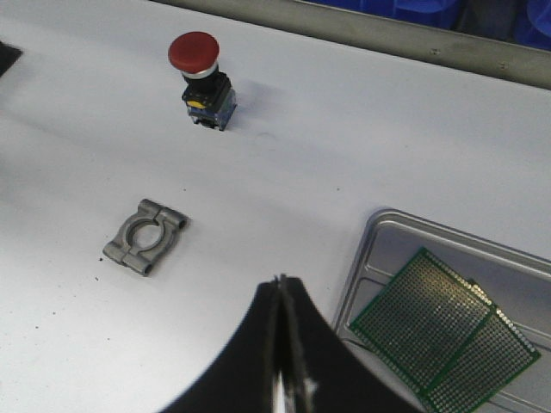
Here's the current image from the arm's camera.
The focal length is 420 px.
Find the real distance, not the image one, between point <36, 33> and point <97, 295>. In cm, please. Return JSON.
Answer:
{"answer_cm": 31.1}
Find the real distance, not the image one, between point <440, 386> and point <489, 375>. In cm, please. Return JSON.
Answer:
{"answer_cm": 3.1}
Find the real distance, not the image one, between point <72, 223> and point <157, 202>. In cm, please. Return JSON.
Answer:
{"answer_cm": 6.9}
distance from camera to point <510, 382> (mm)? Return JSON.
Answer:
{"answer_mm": 261}
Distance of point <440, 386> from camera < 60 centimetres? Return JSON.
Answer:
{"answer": true}
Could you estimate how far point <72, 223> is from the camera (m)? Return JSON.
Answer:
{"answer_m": 0.343}
